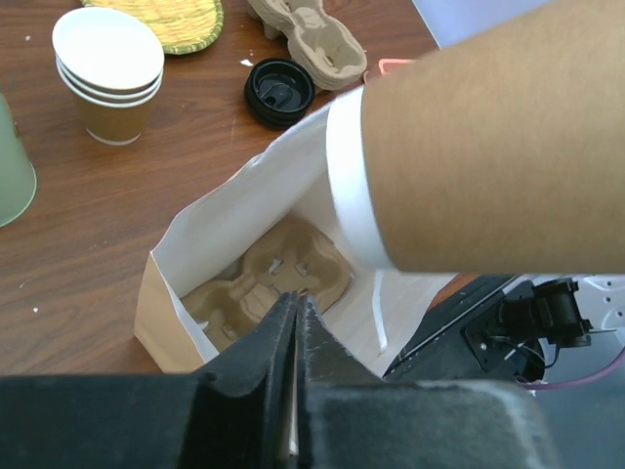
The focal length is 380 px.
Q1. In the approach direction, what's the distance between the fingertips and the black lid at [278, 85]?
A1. About 0.42 m.

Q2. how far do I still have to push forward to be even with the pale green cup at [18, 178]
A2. About 0.18 m.

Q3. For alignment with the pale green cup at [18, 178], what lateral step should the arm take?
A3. Left: 0.26 m.

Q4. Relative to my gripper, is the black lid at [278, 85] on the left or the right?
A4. Left.

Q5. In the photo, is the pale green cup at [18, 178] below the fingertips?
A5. No.

